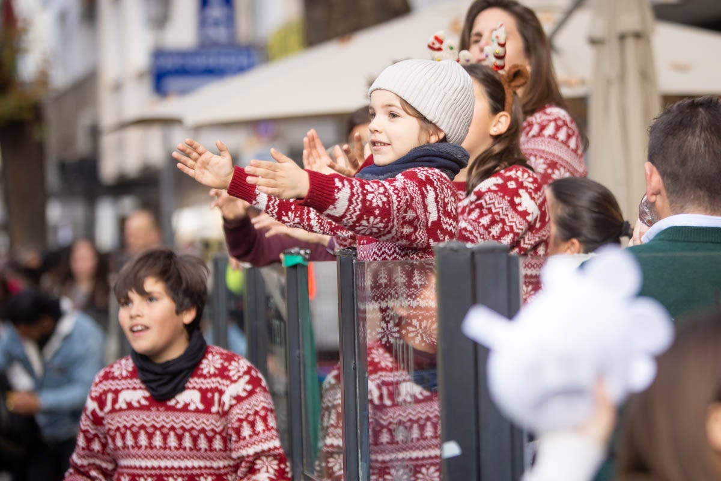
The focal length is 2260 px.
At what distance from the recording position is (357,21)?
64.5 feet

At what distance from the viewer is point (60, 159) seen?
188ft

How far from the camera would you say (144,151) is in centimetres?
4925

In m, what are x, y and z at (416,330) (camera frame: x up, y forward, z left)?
(-0.21, 5.22, -0.13)

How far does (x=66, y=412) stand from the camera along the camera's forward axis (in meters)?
13.6

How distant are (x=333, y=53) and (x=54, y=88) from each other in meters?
21.7

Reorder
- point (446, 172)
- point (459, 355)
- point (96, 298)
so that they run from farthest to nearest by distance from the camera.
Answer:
point (96, 298) > point (446, 172) > point (459, 355)

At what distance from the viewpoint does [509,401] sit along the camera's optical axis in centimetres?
288

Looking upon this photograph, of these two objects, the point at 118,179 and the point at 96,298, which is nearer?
the point at 96,298

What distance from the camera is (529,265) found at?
15.6ft

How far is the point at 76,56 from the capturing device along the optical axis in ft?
207

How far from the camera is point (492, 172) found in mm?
6719

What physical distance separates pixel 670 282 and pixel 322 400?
256cm

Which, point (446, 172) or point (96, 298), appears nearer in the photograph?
point (446, 172)

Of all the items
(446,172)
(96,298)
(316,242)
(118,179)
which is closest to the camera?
(446,172)

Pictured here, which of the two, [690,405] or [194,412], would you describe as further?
[194,412]

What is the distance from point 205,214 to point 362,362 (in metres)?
31.3

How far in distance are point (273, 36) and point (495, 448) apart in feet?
106

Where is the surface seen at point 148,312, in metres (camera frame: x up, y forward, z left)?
(-0.23, 7.21, 0.68)

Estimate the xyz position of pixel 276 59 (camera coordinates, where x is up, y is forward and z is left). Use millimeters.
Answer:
(2867, 35812, 1327)

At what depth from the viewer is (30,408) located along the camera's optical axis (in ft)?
43.8

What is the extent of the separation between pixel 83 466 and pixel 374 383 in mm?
1624

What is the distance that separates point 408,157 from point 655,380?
280 centimetres
